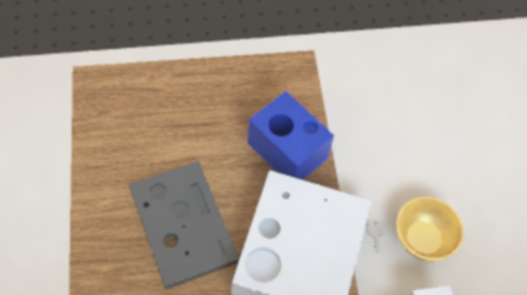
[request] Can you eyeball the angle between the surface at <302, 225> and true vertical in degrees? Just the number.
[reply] 90
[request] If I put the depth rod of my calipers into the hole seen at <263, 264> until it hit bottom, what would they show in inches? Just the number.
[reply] 0.5
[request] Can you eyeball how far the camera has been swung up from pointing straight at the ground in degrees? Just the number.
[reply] 28
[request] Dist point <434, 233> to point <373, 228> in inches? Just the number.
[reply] 3.2
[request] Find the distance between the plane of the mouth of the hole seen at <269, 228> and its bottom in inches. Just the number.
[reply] 0.7
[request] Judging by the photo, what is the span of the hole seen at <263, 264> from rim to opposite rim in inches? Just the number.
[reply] 1.8
